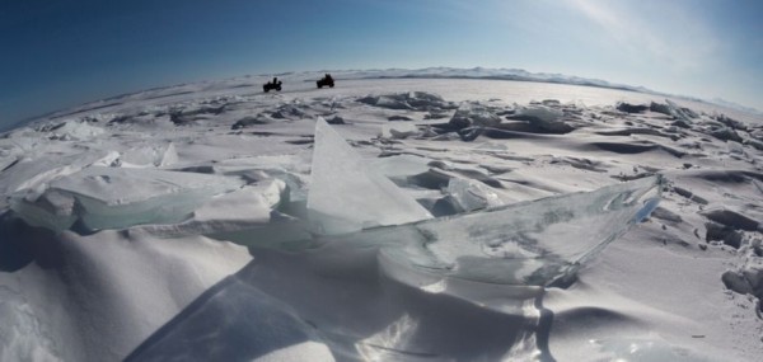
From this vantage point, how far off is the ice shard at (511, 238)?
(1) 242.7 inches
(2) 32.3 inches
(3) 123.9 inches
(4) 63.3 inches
4
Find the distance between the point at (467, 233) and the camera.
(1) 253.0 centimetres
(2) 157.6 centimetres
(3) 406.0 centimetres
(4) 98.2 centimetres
2
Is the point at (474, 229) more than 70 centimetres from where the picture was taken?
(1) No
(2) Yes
2
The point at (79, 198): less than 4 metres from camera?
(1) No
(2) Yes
2
